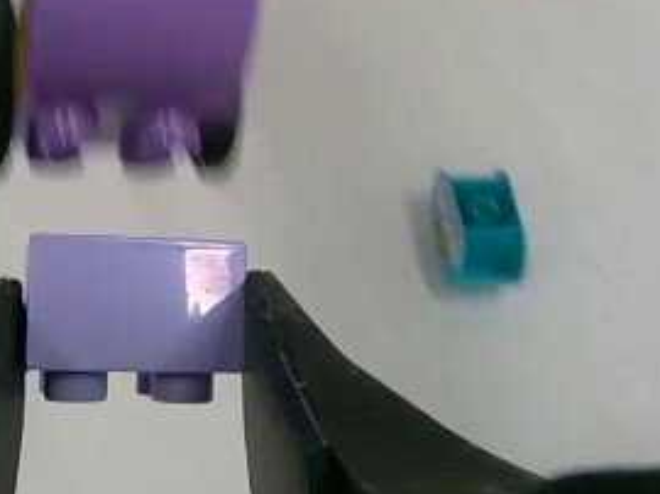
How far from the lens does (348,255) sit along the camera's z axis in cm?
51.3

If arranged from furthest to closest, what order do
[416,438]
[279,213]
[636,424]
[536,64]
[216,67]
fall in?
[536,64]
[279,213]
[636,424]
[216,67]
[416,438]

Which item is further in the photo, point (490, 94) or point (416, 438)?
point (490, 94)

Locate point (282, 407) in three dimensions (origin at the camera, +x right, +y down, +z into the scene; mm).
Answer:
(-5, 16, 98)

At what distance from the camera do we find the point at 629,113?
59.7 cm

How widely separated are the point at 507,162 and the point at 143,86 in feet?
1.458

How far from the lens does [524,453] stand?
466 millimetres

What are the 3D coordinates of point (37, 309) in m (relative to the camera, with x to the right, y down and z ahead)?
(-0.041, 0.009, 0.133)

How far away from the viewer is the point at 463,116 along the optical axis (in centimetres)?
57.8

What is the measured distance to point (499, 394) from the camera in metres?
0.480

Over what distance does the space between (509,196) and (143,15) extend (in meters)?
0.385

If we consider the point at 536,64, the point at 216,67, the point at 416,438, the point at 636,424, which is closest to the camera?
the point at 416,438

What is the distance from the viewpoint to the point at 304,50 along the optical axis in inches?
23.32

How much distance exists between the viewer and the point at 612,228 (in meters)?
0.546

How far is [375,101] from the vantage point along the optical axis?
0.576 metres

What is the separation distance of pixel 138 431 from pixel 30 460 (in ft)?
0.164

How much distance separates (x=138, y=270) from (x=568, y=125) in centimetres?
48.1

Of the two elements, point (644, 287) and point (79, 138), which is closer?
point (79, 138)

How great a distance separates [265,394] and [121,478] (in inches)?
13.30

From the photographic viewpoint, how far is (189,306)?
13.8cm

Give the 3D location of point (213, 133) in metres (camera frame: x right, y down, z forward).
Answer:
(-0.018, -0.018, 0.148)

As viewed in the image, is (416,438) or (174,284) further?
(174,284)

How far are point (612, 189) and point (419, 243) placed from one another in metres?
0.119
